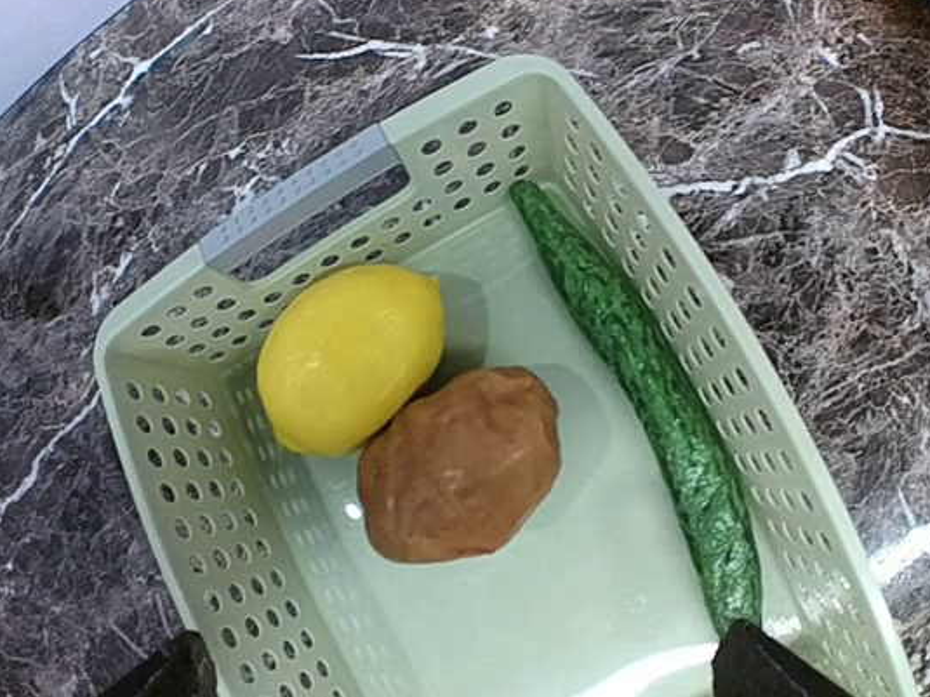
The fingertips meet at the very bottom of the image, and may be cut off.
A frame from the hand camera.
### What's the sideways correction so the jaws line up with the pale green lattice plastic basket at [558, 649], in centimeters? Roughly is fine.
4 centimeters to the right

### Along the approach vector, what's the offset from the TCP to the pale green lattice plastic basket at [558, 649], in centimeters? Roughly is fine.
10 centimeters

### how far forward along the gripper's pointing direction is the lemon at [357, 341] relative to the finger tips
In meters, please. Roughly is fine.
0.14 meters

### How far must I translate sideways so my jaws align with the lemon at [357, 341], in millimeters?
38 millimeters to the left

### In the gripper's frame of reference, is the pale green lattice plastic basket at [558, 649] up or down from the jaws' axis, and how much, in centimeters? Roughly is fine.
12 centimeters down

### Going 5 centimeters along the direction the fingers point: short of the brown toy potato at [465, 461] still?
yes

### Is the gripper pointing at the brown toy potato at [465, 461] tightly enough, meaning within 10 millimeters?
no

